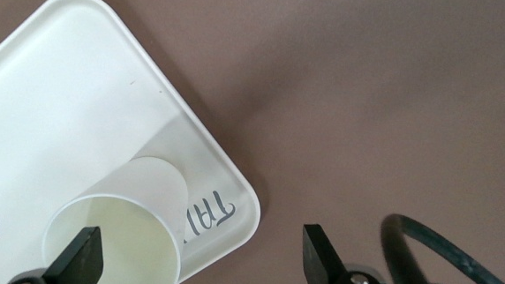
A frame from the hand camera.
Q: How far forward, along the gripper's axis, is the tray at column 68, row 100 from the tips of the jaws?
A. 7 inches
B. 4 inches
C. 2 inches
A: B
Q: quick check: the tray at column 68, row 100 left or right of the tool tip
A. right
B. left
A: B
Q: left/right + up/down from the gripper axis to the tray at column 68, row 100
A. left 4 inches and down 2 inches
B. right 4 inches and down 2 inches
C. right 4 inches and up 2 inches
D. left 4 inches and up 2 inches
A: D
